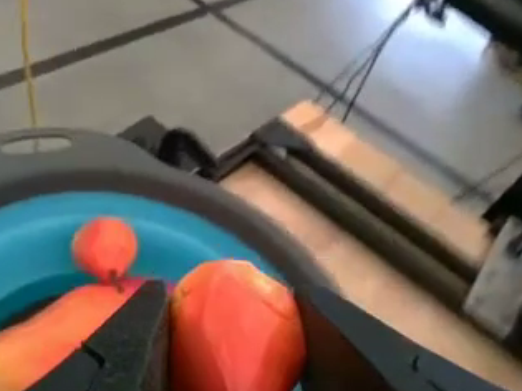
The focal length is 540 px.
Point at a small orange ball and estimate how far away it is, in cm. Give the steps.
Position in the image: (101, 244)
Edges: (83, 270), (128, 224)
Span in pixels = √((128 − 83)² + (270 − 224)²) = 64 px
True span ≈ 3.0 cm
Depth = focal length × true span / span in pixels = 540 × 3.0 / 64 = 25.3 cm
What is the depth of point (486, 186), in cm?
219.3
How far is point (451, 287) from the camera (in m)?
0.575
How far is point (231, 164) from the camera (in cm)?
61.0
